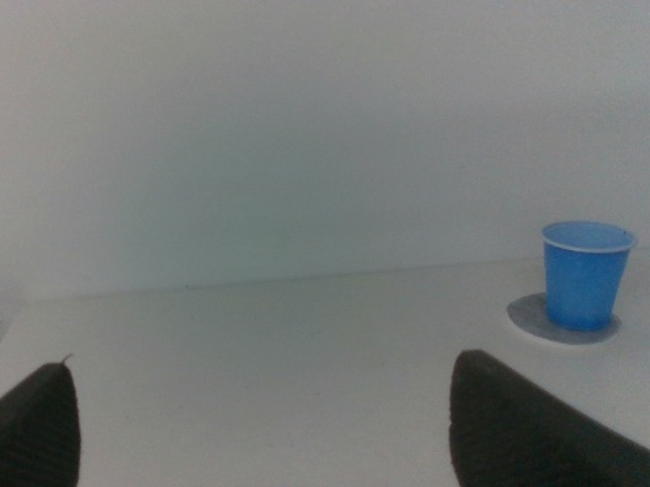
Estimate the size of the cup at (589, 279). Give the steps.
Real span ≈ 9.3 cm
Endpoints: (589, 222), (589, 330)
Span in pixels = 330 - 222 = 108 px
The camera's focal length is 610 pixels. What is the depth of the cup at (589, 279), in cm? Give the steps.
Depth = focal length · real span / span in pixels = 610 · 9.3 / 108 = 52.5 cm
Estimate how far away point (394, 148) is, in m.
0.62
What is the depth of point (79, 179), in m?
0.61
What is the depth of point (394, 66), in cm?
58.5
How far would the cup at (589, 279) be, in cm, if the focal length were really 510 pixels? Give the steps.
Depth = focal length · real span / span in pixels = 510 · 9.3 / 108 = 43.9 cm
